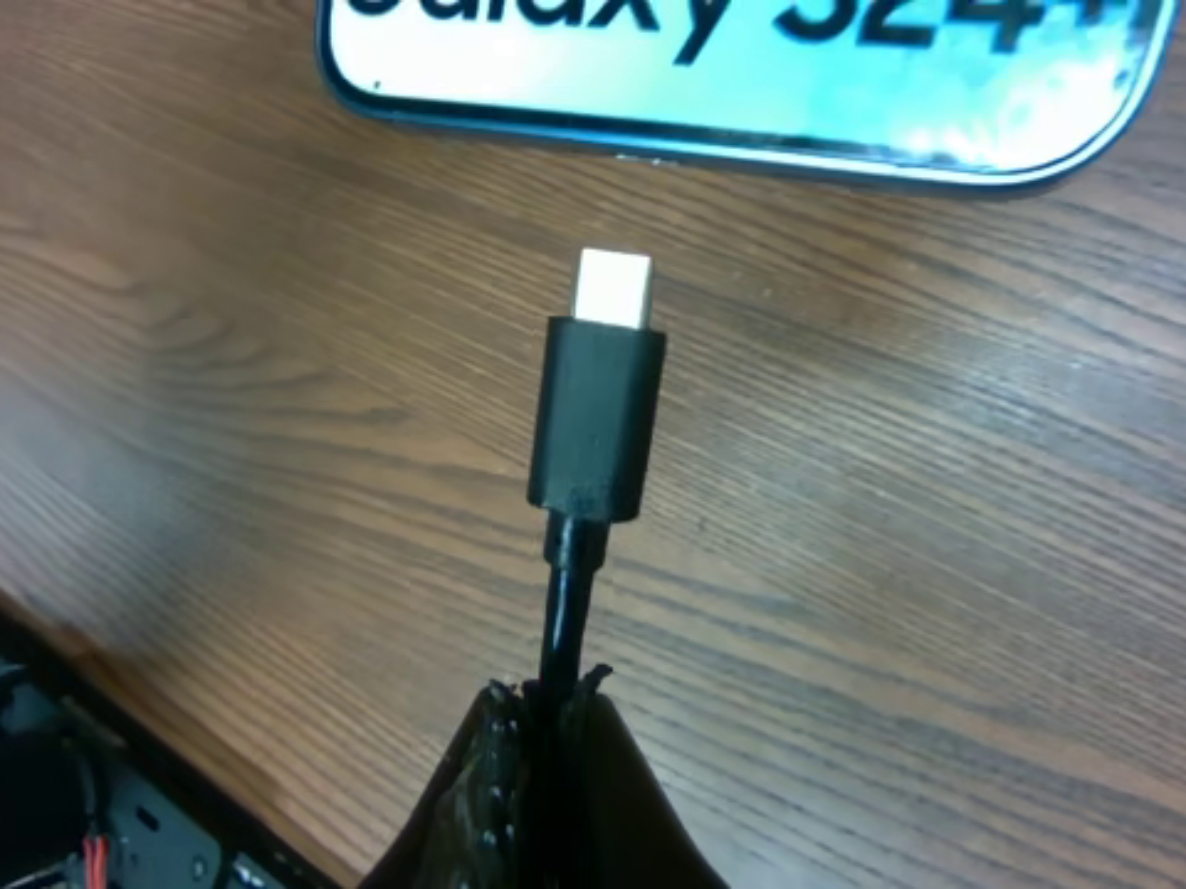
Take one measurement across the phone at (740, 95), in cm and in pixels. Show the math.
Real size ≈ 30.8 cm
Edges: (339, 95), (1145, 95)
Size in pixels = 1145 − 339 = 806 px
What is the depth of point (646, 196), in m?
0.306
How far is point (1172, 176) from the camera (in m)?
0.240
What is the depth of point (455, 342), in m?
0.337
